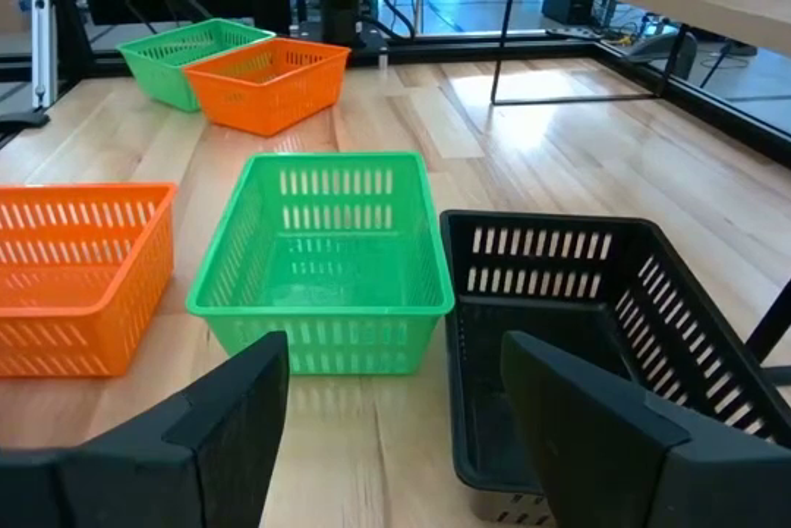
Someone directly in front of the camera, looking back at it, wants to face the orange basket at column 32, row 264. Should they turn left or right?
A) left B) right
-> B) right
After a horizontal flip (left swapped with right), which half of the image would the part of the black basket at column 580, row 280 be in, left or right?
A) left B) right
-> A) left
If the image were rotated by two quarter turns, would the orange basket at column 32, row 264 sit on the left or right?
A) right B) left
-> A) right
